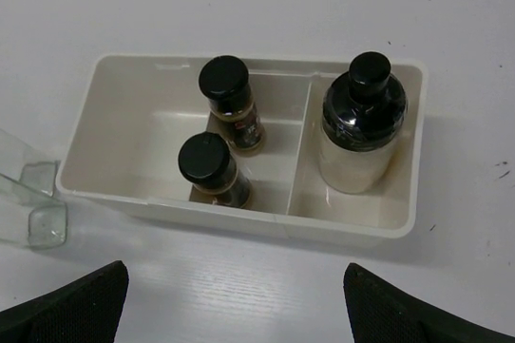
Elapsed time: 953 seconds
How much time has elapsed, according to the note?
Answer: 953 seconds
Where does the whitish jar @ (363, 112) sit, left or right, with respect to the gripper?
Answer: Right.
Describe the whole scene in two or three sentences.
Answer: A cream-coloured divided tray sits on a pale tabletop, holding two small dark-capped jars in one section and a black-topped bottle with whitish contents in another. Clear, transparent containers are partly visible at the left edge. Two dark gripper fingers reach in from the bottom corners.
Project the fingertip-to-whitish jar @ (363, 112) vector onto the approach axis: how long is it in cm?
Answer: 13.7 cm.
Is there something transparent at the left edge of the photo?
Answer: Yes, there is.
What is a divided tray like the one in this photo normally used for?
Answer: Holding and organizing small items
